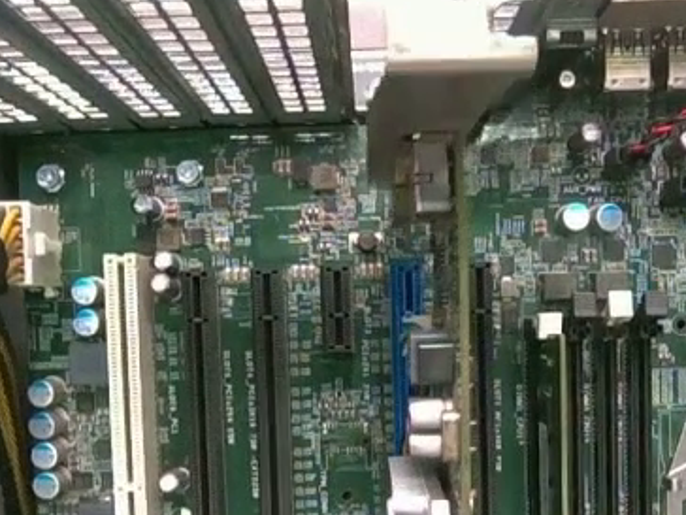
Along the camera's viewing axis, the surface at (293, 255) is 0.226 meters out.
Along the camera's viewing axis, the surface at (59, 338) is 0.226 meters out.
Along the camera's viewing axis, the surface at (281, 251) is 0.226 meters out.
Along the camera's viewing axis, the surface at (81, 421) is 0.223 meters out.
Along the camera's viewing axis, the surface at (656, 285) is 0.220 meters out.
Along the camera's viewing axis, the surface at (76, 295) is 0.219 meters out.
